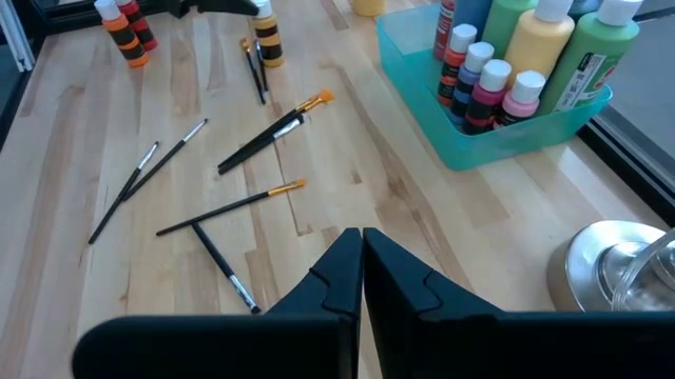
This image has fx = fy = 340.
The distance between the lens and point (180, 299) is 12.8 inches.
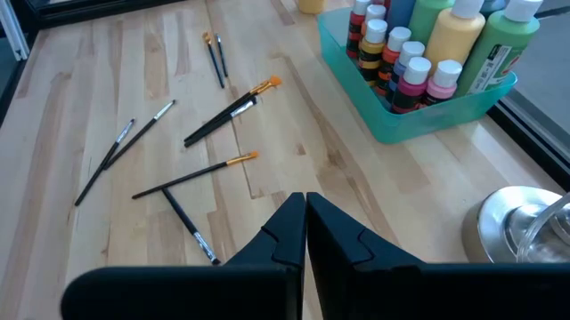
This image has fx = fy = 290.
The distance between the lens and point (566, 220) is 9.9 inches.
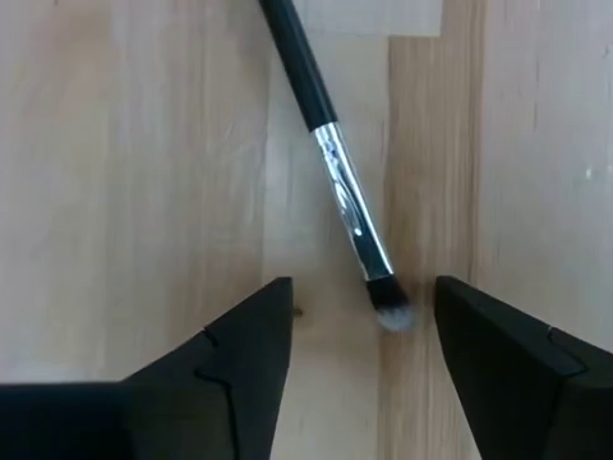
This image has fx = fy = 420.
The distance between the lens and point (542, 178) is 4.0 inches.
